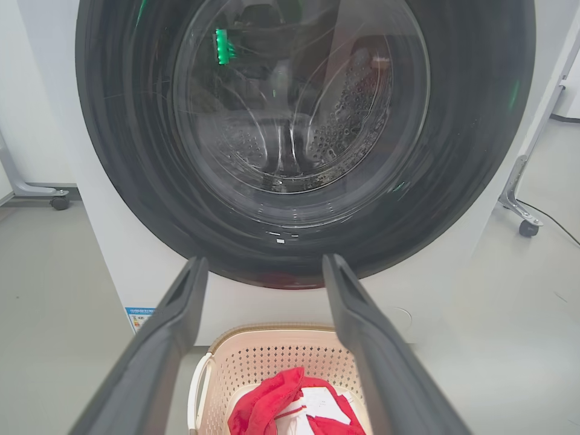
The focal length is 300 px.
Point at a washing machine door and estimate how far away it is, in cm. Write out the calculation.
Position in the image: (127, 151)
Edge pixels: (93, 145), (511, 145)
Size in pixels = 511 - 93 = 418 px
Actual size ≈ 46.7 cm
Distance from the camera = focal length × actual size / size in pixels = 300 × 46.7 / 418 = 33.5 cm
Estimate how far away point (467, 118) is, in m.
0.323
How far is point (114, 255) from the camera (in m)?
0.451
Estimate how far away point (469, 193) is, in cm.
35.3
